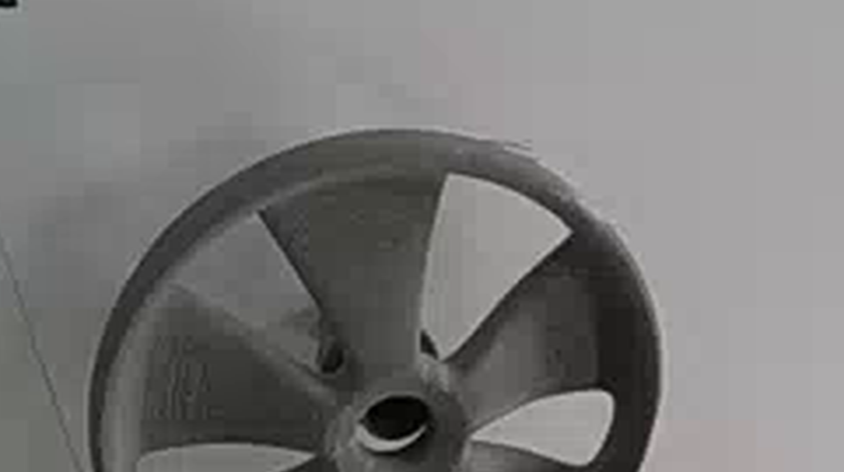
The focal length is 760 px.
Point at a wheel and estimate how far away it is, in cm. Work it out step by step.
Position in the image: (362, 263)
Opposite edges: (91, 461), (652, 321)
Apparent size = √((652 - 91)² + (461 - 321)²) = 578 px
Actual size ≈ 27.6 cm
Depth = focal length × actual size / apparent size = 760 × 27.6 / 578 = 36.3 cm
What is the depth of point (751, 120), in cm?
50.1
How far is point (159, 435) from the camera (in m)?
0.372
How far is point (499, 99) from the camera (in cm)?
46.1
